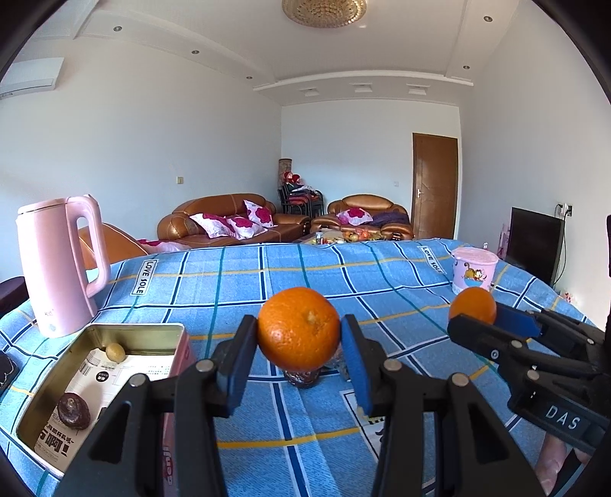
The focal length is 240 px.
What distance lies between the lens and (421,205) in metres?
3.788

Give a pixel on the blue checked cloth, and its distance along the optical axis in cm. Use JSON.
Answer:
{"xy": [267, 283], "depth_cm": 39.9}

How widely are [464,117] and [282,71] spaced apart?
127.87 inches

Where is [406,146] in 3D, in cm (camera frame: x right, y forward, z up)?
(196.3, 356.9, 208.8)

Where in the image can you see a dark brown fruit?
(73, 411)

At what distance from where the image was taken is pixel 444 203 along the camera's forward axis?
142.09 inches

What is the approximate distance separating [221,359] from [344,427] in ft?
0.469

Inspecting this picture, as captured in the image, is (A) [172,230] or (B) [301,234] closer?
(A) [172,230]

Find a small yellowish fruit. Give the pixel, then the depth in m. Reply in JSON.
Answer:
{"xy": [115, 353], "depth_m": 0.196}

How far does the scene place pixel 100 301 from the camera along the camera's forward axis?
1.057ft

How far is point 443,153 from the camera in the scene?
3346 mm

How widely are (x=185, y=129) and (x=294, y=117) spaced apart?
262.5cm

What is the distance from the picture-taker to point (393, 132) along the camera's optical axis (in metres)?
3.576

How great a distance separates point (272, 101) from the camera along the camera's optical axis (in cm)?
385.7

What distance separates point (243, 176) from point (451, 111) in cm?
405.2

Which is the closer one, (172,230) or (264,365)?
(264,365)

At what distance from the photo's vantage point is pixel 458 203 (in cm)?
349.4

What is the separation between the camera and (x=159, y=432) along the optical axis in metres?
0.053

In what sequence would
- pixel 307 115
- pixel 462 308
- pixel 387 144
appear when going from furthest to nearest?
pixel 307 115 → pixel 387 144 → pixel 462 308

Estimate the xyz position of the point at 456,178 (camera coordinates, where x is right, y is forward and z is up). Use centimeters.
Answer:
(289.6, 338.0, 152.8)
